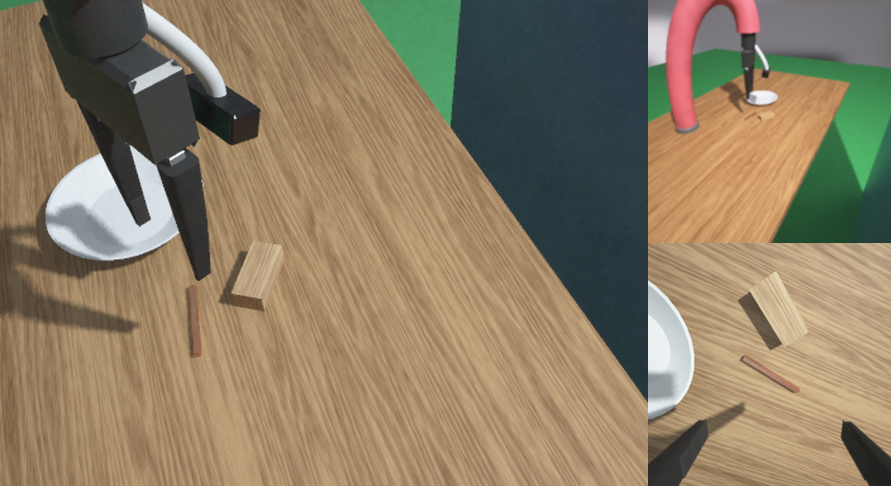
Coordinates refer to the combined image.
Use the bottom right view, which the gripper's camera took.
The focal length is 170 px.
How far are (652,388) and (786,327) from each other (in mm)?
163

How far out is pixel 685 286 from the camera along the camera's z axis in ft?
0.554

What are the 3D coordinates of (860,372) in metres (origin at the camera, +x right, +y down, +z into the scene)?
(0.104, 0.010, 0.192)

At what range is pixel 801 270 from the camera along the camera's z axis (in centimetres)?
16.3

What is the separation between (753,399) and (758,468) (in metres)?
0.108

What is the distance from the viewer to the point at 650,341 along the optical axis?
181 millimetres

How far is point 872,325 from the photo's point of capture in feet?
0.580

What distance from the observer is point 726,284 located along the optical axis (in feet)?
0.550

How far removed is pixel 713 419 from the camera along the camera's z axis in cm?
21.3

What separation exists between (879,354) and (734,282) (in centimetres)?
17.1

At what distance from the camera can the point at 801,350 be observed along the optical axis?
0.186 metres

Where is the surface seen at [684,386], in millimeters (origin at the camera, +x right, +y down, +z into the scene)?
(-86, 22, 175)

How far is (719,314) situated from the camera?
0.176 m

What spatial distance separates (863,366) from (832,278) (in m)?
0.101

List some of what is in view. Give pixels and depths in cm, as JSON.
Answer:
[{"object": "block", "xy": [779, 309], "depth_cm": 15.5}]
